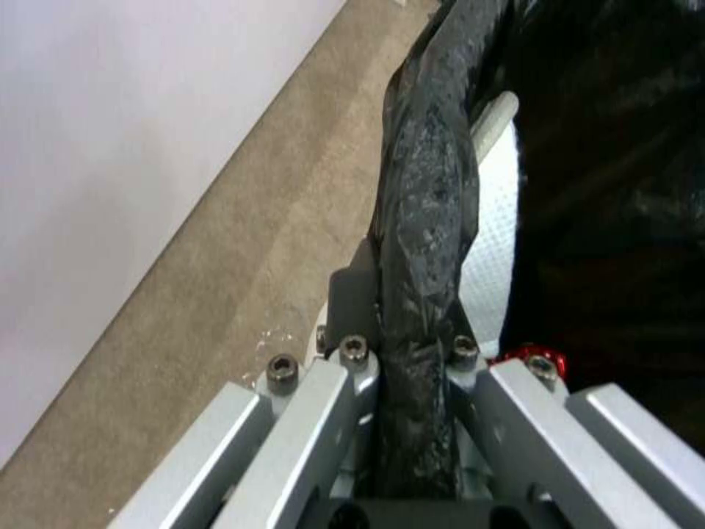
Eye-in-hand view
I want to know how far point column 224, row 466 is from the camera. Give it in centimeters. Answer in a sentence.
The depth is 7.2 cm.
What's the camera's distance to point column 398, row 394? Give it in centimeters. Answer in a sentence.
It's roughly 9.1 cm from the lens.
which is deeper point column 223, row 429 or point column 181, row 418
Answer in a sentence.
Point column 181, row 418 lies farther out.
